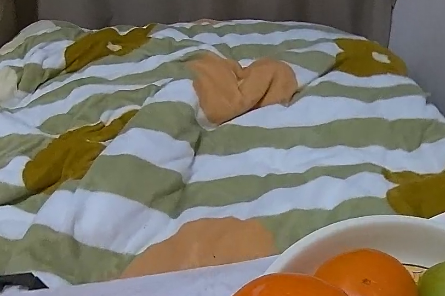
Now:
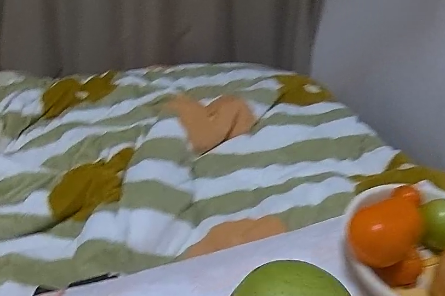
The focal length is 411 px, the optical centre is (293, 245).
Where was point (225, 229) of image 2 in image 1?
[198, 228]
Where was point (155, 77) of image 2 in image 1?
[198, 31]
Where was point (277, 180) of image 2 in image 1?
[297, 166]
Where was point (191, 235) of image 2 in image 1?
[163, 229]
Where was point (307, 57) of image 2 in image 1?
[388, 21]
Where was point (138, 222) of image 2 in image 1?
[93, 208]
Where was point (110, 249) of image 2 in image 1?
[52, 239]
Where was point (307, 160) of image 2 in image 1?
[346, 144]
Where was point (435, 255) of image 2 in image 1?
out of view
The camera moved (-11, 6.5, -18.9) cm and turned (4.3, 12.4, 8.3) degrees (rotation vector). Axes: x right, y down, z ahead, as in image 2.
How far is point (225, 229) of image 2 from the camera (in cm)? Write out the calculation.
Match in image 1: (198, 228)
Lens distortion: small
Corrected for the turn = (198, 228) rotated by (-4.3, -12.4, -8.3) degrees = (99, 281)
Parallax in x = 99 − 225 = -126 px
Pixels from centre = 99 − 293 = -194 px
Depth = (focal length × move right − pixels from centre × move ahead) ÷ parallax = (411 × (-11) − (-194) × (-18.9)) ÷ (-126) = (-4521 − 3666.6) ÷ (-126) = -8187.6 ÷ (-126) = 65.0 cm
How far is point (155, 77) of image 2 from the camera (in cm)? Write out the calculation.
Match in image 1: (198, 31)
Lens distortion: too large to triangulate
Estimated depth ≈ 108.5 cm
